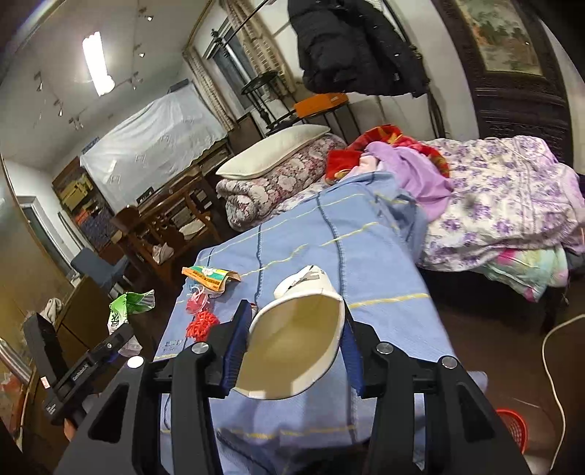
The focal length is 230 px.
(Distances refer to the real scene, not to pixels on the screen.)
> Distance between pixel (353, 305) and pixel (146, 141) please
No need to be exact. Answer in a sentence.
The straight-line distance between pixel (353, 305) and pixel (146, 141) is 331 cm.
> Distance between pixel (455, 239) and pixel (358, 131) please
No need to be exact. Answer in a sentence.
The straight-line distance between pixel (455, 239) and pixel (358, 131) is 138 cm.
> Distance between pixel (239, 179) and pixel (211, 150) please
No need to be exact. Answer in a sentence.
The straight-line distance between pixel (239, 179) and pixel (211, 150) is 222 cm.
